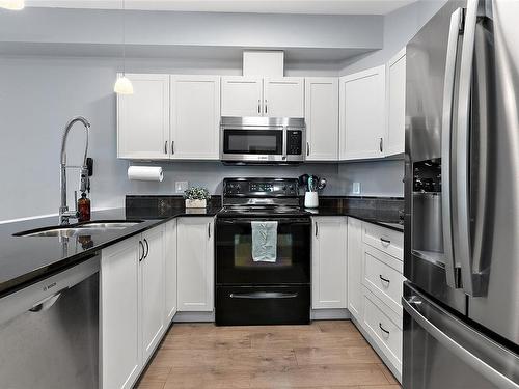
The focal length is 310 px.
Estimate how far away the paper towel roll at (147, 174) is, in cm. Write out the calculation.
Opposite edges: (126, 172), (163, 174)
True size ≈ 32.9 cm
Size in pixels = √((163 - 126)² + (174 - 172)²) = 37 px
Distance = focal length × true size / size in pixels = 310 × 32.9 / 37 = 275.6 cm
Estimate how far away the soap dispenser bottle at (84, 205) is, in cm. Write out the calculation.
Opposite edges: (83, 192), (83, 221)
True size ≈ 19.1 cm
Size in pixels = 221 - 192 = 29 px
Distance = focal length × true size / size in pixels = 310 × 19.1 / 29 = 204.2 cm
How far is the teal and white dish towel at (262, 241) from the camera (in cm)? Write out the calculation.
Opposite edges: (265, 220), (265, 262)
True size ≈ 33.3 cm
Size in pixels = 262 - 220 = 42 px
Distance = focal length × true size / size in pixels = 310 × 33.3 / 42 = 245.8 cm
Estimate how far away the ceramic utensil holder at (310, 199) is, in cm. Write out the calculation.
Opposite edges: (311, 191), (311, 208)
True size ≈ 16.7 cm
Size in pixels = 208 - 191 = 17 px
Distance = focal length × true size / size in pixels = 310 × 16.7 / 17 = 304.5 cm
